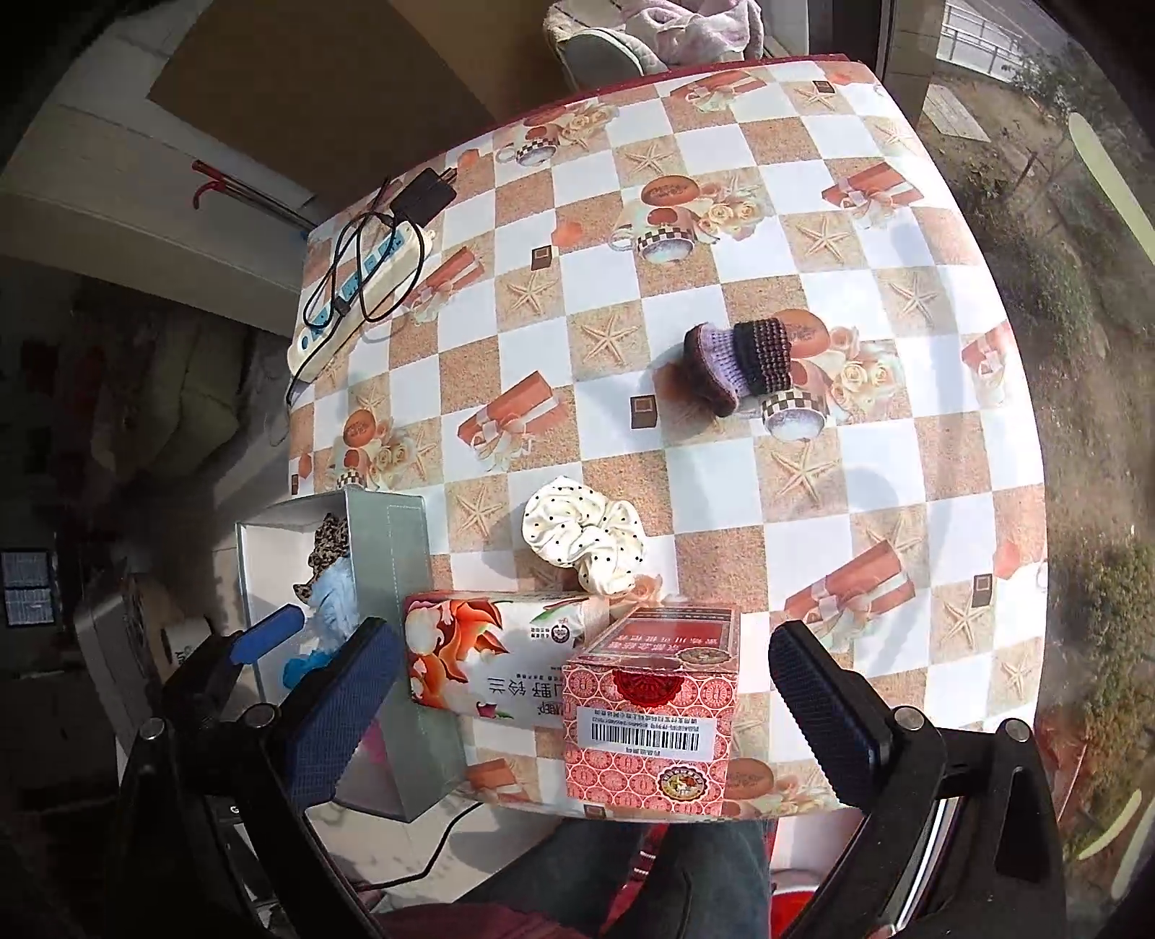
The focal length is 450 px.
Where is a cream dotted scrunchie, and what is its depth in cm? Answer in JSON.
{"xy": [585, 539], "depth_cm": 28.6}
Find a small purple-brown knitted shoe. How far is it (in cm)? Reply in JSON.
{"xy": [735, 357], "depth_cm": 26.8}
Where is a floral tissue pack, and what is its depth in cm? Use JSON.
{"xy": [499, 658], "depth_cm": 29.2}
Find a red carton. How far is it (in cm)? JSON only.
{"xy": [650, 714], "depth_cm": 17.3}
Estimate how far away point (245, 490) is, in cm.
140.0
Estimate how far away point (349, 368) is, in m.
0.444
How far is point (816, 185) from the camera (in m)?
0.284
